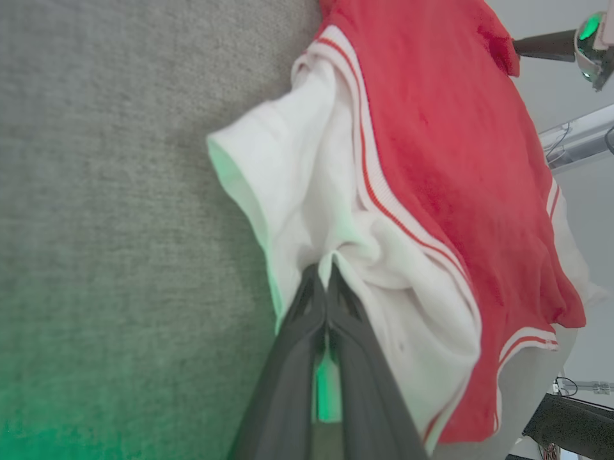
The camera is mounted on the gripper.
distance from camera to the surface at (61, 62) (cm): 7.4
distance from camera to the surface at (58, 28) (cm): 7.5
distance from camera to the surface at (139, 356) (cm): 7.6
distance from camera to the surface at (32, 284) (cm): 6.5
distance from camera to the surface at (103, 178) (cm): 7.7
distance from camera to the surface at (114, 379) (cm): 7.2
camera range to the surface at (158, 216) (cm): 8.4
